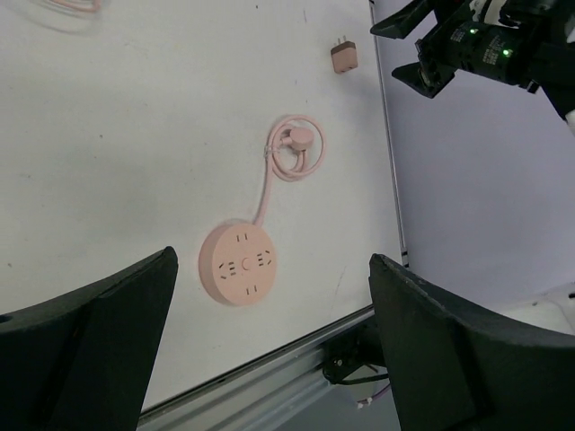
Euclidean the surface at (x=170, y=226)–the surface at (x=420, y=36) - 0.72m
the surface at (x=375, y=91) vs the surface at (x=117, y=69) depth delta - 0.39m
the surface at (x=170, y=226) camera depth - 0.39m
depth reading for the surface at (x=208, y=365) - 0.41m
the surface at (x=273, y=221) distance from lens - 0.51m
